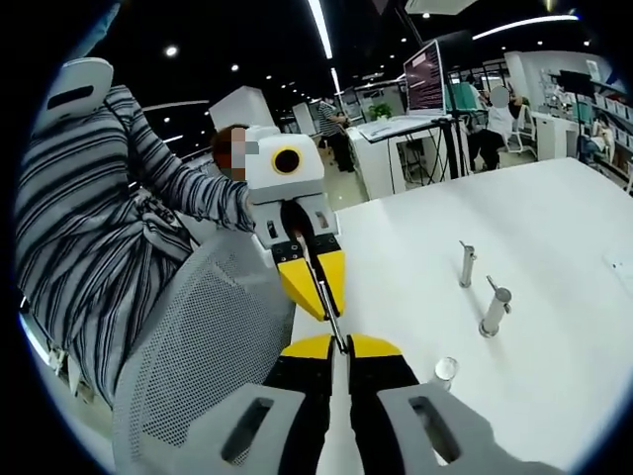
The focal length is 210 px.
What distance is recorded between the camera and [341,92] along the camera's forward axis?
162.96 inches

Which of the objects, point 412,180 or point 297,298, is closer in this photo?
point 297,298

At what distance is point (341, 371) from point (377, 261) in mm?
197

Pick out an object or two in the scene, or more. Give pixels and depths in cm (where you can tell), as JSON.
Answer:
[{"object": "mesh office chair", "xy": [199, 336]}, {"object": "thin cotter pin", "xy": [330, 314], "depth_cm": 12.6}]

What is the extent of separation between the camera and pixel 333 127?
3.38m

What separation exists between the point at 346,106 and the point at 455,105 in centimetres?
359.5

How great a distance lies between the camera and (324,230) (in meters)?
0.18

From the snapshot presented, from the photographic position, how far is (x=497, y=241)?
0.28 m

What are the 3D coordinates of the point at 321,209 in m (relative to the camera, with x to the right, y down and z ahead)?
(-0.007, -0.031, 0.197)

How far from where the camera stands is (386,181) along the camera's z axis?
6.495ft

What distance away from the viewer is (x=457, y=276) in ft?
0.86

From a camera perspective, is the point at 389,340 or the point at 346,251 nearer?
the point at 389,340

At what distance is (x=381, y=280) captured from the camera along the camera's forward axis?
0.32 m

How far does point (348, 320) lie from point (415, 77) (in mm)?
750

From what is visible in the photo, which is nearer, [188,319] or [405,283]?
[188,319]

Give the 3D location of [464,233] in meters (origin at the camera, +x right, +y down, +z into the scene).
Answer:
(0.248, -0.017, 0.329)

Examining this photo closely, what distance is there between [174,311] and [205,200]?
0.633 ft

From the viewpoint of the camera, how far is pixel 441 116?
0.45 meters
